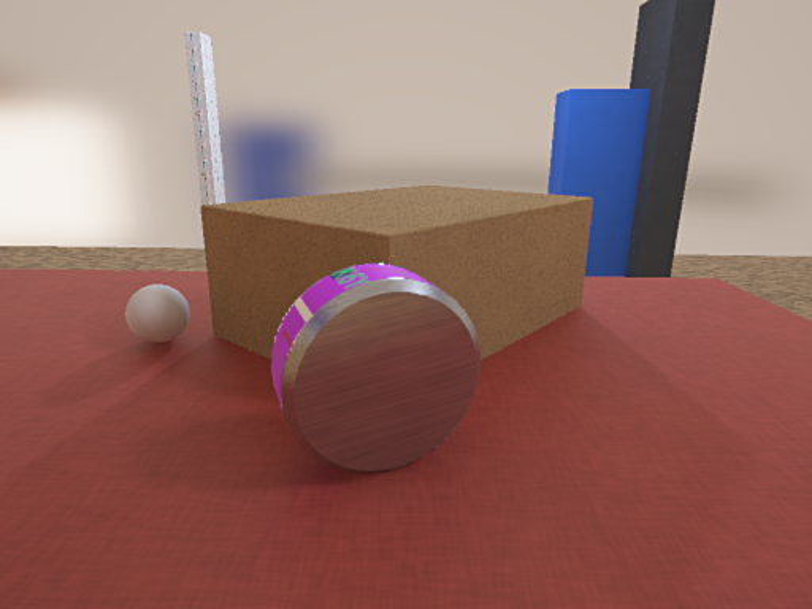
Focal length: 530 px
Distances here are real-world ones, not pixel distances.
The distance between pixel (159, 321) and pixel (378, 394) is 0.205 m.
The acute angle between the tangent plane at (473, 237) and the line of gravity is 0 degrees.
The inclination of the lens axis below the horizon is 17 degrees.
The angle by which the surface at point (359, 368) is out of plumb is 0 degrees.
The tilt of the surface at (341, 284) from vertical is 69 degrees.
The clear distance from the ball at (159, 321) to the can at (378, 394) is 0.159 m.
